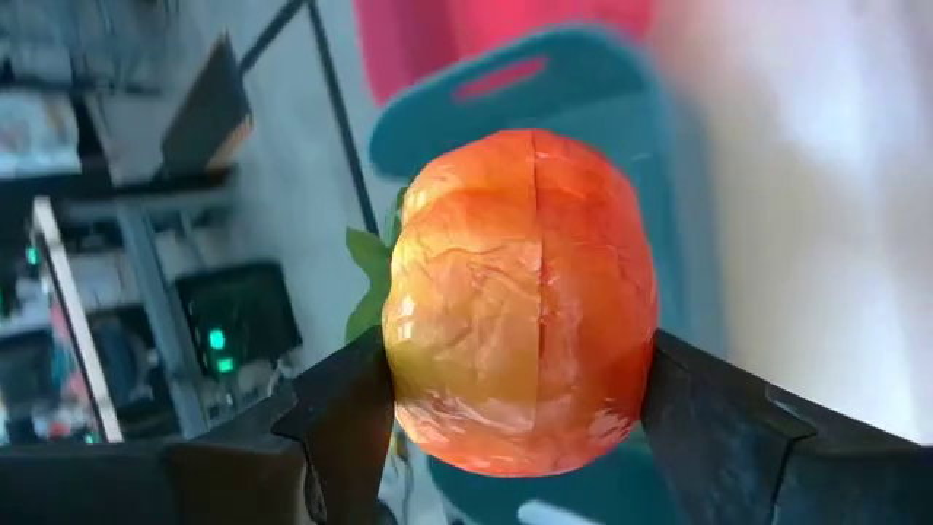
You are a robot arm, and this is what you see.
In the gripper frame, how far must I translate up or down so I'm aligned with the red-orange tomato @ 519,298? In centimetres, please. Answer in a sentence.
From the hand camera's perspective, the red-orange tomato @ 519,298 is offset from the gripper centerline by 2 centimetres up.

